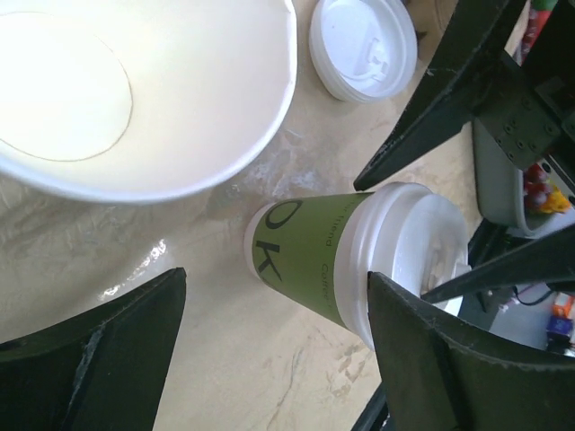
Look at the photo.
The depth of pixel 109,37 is 6.1 inches.
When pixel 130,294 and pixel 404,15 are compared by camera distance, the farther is pixel 404,15.
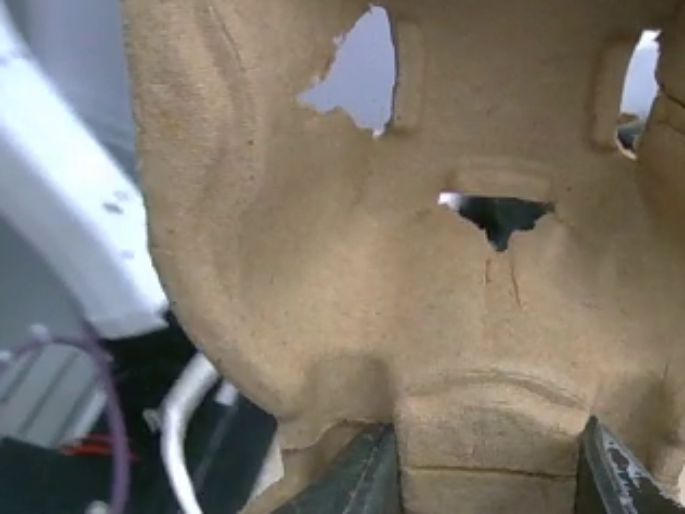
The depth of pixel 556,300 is 5.7 inches.
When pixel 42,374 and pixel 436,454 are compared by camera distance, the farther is pixel 42,374.
